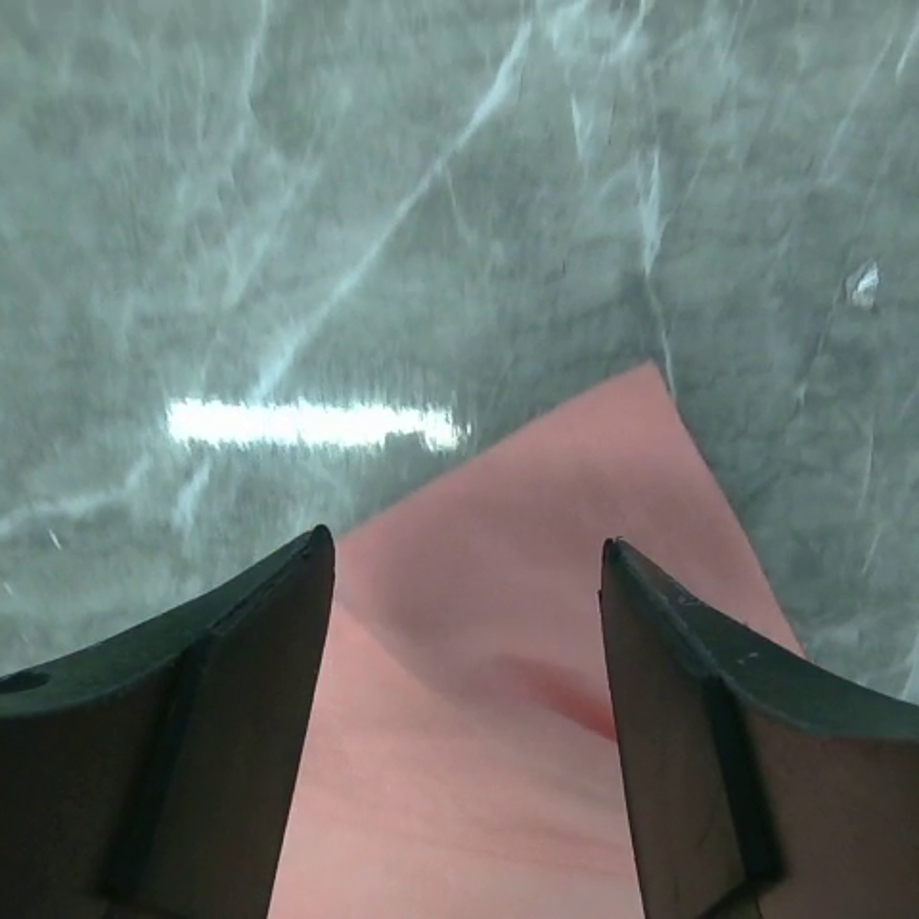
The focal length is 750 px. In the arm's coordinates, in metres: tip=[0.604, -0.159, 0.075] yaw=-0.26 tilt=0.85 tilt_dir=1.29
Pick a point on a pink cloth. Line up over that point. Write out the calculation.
Pink cloth: pixel (456, 795)
Where the gripper would land: (469, 525)
Gap right in the image ≈ -0.003 m
Gap up in the image ≈ -0.076 m
Image right, in the arm's axes = (cos(yaw), sin(yaw)) = (cos(-0.26), sin(-0.26)) = (0.966, -0.257)
Image up, in the arm's axes = (-sin(yaw), cos(yaw)) = (0.257, 0.966)
Move = gap right × image right + gap up × image up = -0.003 × (0.966, -0.257) + (-0.076) × (0.257, 0.966) = (-0.022, -0.073) m
New position = tip + move = (0.604, -0.159) + (-0.022, -0.073) = (0.582, -0.232) m
Length of the move = √((-0.022)² + (-0.073)²) = 0.076 m
Lined up to begin with (within 0.02 m)? 0.076 ≥ 0.02, so no
